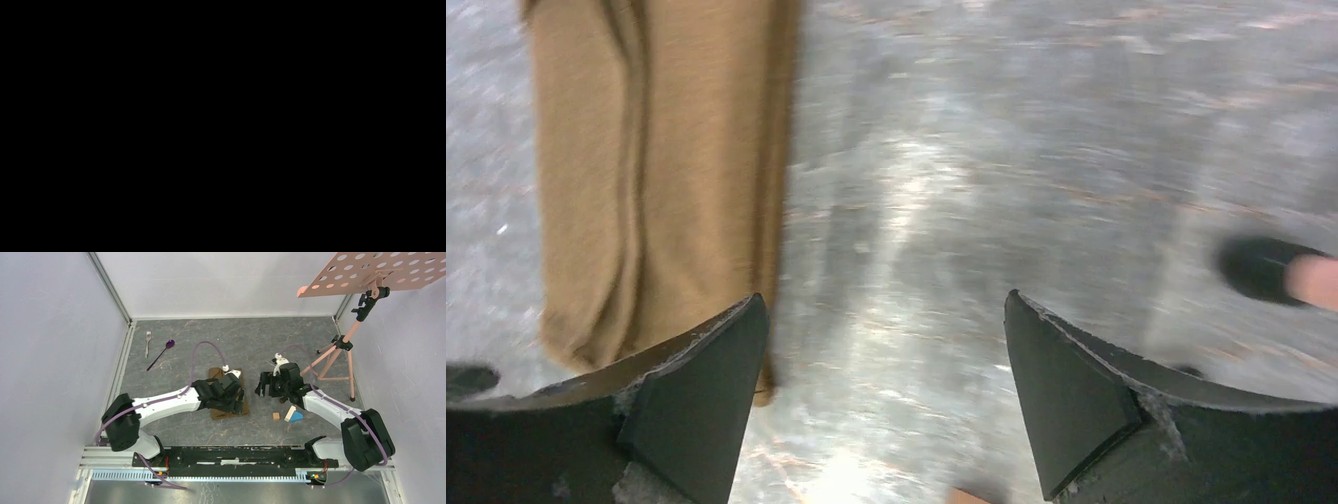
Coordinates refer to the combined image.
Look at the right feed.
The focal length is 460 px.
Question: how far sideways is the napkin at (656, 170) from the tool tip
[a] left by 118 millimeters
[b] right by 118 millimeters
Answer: a

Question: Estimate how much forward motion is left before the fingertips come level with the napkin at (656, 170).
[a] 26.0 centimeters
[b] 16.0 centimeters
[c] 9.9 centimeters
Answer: c

